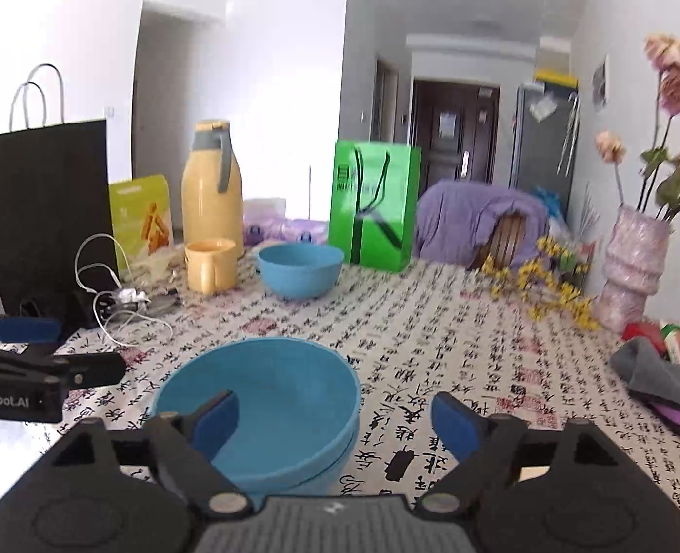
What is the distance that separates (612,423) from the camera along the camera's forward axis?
313 millimetres

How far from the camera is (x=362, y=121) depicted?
128.04 inches

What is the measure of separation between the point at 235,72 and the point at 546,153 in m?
2.89

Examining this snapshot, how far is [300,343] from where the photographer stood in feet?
0.93

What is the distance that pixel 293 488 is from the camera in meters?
0.17

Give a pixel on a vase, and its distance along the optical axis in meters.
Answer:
[633, 271], 0.501 meters

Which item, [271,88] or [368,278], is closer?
[368,278]

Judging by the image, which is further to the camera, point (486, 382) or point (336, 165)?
point (336, 165)

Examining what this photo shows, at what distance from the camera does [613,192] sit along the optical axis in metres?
1.51

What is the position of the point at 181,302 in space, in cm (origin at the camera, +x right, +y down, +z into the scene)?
(-25.9, 3.8, 55.4)

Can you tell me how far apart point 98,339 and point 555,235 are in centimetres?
222.0

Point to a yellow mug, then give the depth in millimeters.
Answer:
(210, 265), 552 millimeters

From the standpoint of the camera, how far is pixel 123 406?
0.31 m

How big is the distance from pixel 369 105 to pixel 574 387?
3492 millimetres

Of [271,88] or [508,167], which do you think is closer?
[271,88]

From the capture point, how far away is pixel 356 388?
22.5 cm

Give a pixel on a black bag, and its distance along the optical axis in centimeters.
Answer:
(43, 213), 42.0 centimeters

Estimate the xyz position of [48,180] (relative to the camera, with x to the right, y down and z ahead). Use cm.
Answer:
(-45.5, -16.5, 41.9)

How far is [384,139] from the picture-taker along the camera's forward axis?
404.6cm

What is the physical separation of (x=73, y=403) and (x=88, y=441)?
1.122ft

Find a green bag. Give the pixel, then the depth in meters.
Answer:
[374, 203], 0.735 meters
